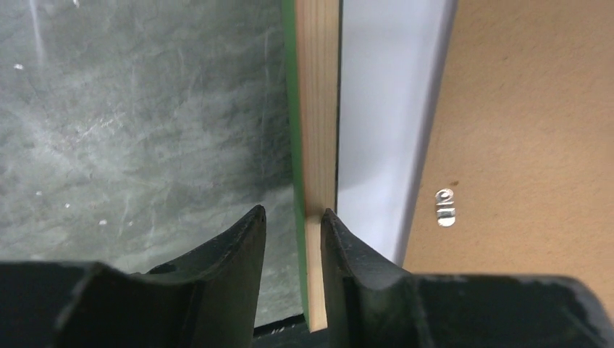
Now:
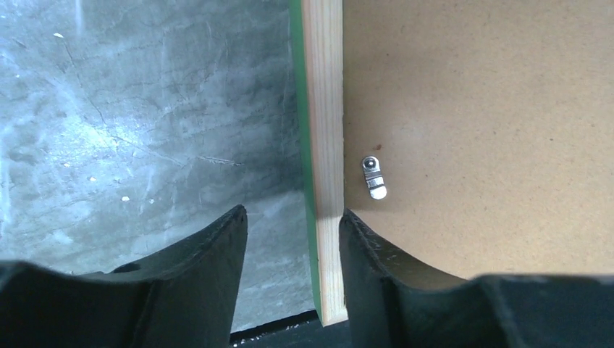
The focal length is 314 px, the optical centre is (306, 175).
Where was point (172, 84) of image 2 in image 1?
[145, 111]
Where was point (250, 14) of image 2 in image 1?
[223, 39]
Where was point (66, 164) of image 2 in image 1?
[39, 193]
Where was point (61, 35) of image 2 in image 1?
[22, 67]
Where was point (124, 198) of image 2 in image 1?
[102, 221]
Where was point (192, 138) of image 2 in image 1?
[169, 163]
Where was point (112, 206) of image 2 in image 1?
[90, 230]
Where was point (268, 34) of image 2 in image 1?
[244, 58]
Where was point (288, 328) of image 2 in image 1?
[274, 331]
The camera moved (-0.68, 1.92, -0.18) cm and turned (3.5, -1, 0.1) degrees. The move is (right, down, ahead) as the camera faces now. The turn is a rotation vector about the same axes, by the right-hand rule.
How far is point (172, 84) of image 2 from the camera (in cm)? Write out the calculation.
Match in image 1: (145, 111)
Lens distortion: small
With the camera's turn undone = (145, 111) rotated by (-3.5, 1, -0.1) degrees = (153, 131)
Parallax in y = 131 - 84 = 47 px
Pixels from centre = 131 - 175 = -44 px
Depth = (focal length * move down - pixels from centre * move ahead) / parallax = (314 * 1.92 - (-44) * (-0.18)) / 47 = (602.88 - 7.92) / 47 = 594.96 / 47 = 12.7 cm
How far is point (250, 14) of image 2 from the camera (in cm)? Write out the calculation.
Match in image 1: (223, 39)
Lens distortion: small
With the camera's turn undone = (223, 39) rotated by (-3.5, 1, -0.1) degrees = (231, 62)
Parallax in y = 62 - 14 = 48 px
Pixels from centre = 62 - 175 = -113 px
Depth = (focal length * move down - pixels from centre * move ahead) / parallax = (314 * 1.92 - (-113) * (-0.18)) / 48 = (602.88 - 20.34) / 48 = 582.54 / 48 = 12.1 cm
